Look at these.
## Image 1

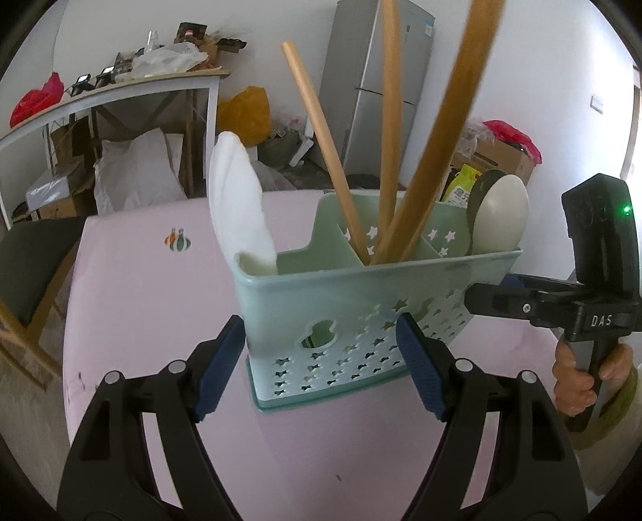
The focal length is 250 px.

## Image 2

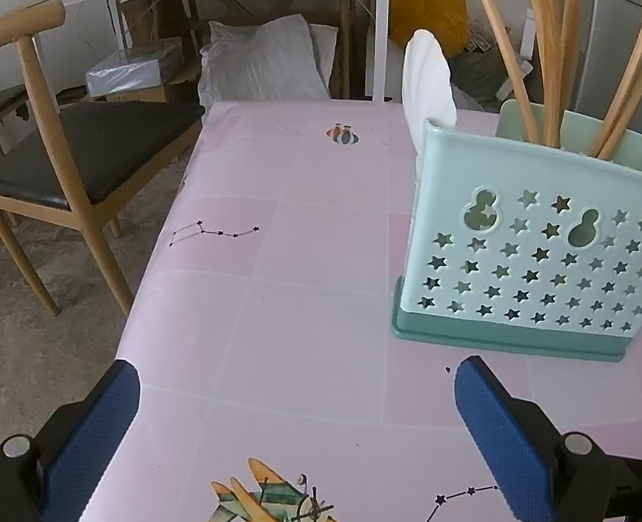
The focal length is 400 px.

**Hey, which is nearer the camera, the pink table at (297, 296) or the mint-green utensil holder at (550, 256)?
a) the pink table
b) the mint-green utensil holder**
b)

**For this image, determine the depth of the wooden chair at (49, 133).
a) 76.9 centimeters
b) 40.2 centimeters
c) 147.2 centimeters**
b)

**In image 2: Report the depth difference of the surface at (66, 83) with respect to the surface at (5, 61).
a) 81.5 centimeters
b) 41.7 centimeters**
b)

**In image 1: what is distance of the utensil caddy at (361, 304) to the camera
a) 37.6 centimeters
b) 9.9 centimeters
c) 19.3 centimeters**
b)

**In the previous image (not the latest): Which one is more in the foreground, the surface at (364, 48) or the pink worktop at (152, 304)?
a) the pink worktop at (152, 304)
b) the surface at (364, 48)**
a)

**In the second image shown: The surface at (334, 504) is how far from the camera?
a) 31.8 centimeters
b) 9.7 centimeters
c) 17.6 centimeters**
c)

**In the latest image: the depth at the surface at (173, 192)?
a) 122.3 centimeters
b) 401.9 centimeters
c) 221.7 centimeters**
a)

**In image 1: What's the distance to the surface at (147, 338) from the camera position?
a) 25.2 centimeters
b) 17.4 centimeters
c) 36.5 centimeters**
b)

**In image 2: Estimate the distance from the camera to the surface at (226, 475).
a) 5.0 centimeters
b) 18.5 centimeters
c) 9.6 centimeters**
b)

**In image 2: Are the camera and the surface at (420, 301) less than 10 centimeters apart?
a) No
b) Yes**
a)

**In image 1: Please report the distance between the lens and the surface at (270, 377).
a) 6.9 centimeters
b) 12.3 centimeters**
b)

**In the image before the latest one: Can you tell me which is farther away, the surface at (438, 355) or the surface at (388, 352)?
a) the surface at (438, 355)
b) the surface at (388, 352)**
b)

